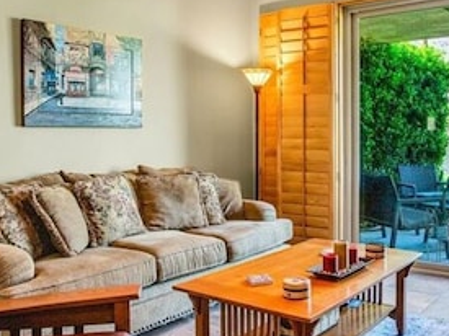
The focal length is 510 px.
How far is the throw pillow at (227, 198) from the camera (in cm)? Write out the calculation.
Edges: (220, 177), (230, 219)
True size ≈ 34.9 cm
Size in the image = √((230 - 220)² + (219 - 177)²) = 43 px
Depth = focal length · true size / size in the image = 510 · 34.9 / 43 = 413.9 cm
